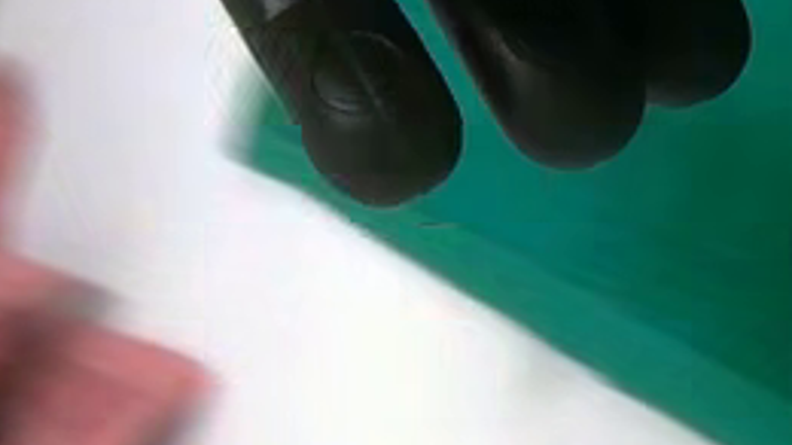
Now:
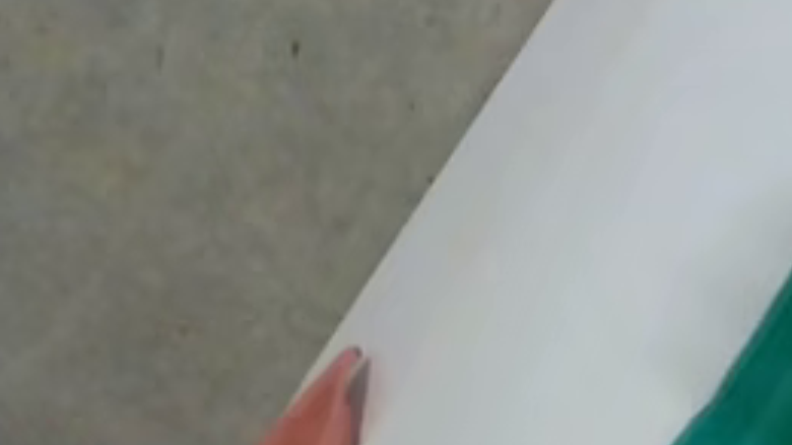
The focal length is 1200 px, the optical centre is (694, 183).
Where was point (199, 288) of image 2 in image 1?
out of view
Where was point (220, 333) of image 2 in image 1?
out of view
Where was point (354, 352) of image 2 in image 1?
[0, 54]
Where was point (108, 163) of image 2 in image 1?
out of view
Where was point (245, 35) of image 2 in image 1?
out of view
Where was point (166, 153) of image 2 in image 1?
out of view
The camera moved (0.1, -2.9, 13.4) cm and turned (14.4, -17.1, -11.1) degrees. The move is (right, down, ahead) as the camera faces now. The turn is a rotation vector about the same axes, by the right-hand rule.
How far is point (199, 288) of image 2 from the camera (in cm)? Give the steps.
Same point in image 1: out of view, so can't triangulate
Estimated depth ≈ 62.3 cm
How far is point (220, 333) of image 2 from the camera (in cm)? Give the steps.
Same point in image 1: out of view, so can't triangulate
Estimated depth ≈ 63.1 cm
